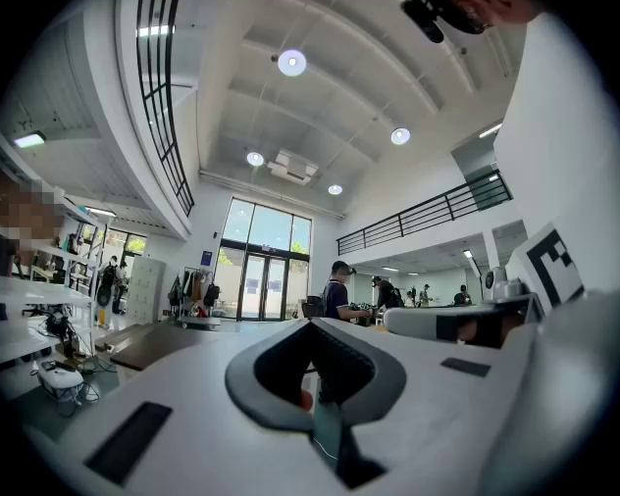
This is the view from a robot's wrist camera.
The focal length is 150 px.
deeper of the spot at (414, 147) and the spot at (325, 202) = spot at (325, 202)
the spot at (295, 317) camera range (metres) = 5.2
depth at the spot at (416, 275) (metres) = 6.8
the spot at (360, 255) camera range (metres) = 5.7
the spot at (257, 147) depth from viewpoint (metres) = 4.7
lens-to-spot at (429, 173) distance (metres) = 3.5
